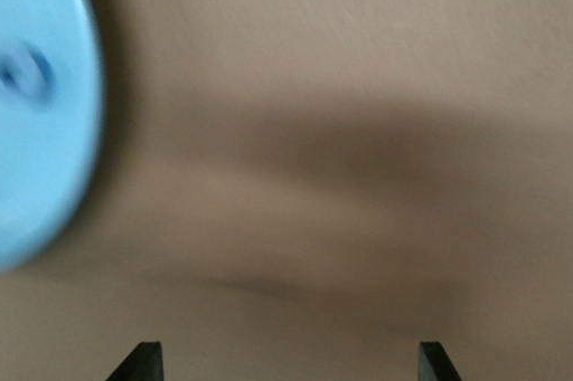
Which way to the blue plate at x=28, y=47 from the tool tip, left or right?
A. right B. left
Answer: B. left
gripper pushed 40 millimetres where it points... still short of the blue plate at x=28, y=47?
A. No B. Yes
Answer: A. No
